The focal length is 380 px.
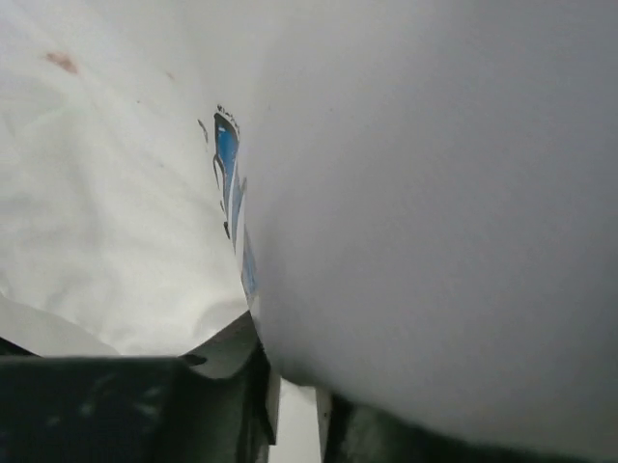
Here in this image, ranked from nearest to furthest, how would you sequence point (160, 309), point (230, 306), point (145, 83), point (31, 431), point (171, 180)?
point (31, 431)
point (145, 83)
point (171, 180)
point (230, 306)
point (160, 309)

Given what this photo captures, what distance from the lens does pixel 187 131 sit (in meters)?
0.150

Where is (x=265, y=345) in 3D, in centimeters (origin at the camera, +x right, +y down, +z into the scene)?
(-1.0, 2.4, 8.3)

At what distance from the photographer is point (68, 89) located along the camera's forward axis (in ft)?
0.533

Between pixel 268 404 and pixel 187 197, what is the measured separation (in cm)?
11.4

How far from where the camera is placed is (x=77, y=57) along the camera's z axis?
150 millimetres

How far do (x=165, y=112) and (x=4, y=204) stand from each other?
0.515ft

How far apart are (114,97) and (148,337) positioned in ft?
0.501

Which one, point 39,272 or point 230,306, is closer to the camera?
point 230,306

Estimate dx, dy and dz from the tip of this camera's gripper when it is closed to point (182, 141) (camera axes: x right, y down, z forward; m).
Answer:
(-0.048, -0.058, 0.004)

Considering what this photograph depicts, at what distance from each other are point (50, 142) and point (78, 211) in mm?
39

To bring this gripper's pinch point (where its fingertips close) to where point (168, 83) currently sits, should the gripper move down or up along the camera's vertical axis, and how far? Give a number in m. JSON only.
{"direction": "up", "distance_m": 0.078}

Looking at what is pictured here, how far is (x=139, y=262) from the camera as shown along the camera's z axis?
20.7 centimetres

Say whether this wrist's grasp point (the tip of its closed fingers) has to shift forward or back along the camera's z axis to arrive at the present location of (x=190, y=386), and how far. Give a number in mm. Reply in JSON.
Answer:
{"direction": "back", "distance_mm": 114}

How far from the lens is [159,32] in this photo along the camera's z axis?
0.133 m

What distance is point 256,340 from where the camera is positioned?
0.086 meters

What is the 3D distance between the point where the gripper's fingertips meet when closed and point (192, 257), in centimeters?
6.7

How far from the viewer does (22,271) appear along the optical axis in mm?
265

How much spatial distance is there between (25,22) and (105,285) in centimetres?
14.3

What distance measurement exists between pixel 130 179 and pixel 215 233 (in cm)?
4.8

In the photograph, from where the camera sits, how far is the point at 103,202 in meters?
0.192

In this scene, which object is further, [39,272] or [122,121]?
[39,272]

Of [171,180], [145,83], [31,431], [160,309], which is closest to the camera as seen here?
[31,431]

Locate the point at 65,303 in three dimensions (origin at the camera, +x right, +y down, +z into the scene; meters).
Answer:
(-0.172, 0.048, 0.264)

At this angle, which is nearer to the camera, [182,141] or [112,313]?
[182,141]

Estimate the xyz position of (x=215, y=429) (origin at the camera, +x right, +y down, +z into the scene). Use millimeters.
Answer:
(-11, 23, 44)

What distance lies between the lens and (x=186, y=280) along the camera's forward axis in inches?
7.83
